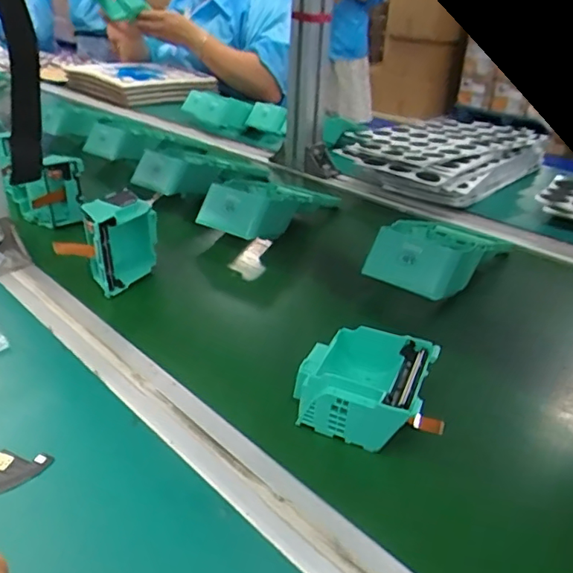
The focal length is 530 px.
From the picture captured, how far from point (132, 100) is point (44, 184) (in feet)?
2.222

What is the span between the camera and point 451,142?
2.503ft

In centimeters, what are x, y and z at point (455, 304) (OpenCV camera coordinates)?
(14.8, 1.6, 46.5)

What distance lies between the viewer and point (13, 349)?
383mm

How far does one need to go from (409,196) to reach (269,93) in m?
0.647

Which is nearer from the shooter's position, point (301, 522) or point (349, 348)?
point (301, 522)

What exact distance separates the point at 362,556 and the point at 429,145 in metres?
0.611

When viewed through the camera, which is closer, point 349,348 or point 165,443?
point 165,443

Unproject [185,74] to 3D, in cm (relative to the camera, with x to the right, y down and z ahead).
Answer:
(-23.6, -49.8, 124.9)

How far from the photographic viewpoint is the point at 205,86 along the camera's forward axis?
1.190m

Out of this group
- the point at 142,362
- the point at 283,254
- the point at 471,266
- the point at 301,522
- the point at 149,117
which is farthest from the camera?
the point at 149,117

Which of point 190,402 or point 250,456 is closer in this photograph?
point 250,456

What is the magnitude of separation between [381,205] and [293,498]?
1.513ft

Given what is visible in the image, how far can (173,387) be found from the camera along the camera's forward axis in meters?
0.367

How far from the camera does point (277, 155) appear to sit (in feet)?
2.761

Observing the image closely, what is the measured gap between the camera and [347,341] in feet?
1.219

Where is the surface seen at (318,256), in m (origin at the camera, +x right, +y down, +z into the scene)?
(0.032, -0.031, 0.546)

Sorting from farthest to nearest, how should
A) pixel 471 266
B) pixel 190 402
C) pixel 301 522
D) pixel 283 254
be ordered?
pixel 283 254
pixel 471 266
pixel 190 402
pixel 301 522

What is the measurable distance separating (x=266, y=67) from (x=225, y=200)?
842 millimetres

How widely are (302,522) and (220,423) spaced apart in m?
0.088

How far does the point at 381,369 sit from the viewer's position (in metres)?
0.368

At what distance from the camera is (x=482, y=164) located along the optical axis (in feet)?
2.356

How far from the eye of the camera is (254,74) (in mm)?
1251
